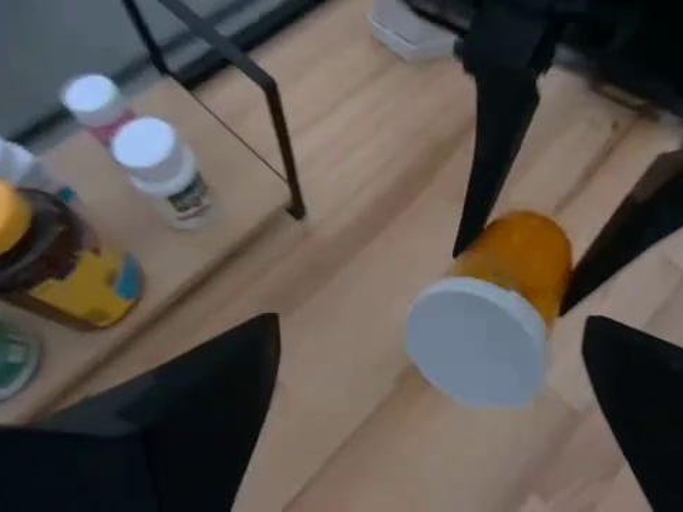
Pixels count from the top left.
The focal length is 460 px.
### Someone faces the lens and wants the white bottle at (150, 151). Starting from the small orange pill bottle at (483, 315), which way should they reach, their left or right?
right

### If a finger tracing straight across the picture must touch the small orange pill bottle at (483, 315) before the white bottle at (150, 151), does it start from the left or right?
right

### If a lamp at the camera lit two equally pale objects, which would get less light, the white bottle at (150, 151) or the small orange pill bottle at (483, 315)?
the white bottle

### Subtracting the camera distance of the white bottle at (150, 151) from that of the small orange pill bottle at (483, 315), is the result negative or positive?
negative

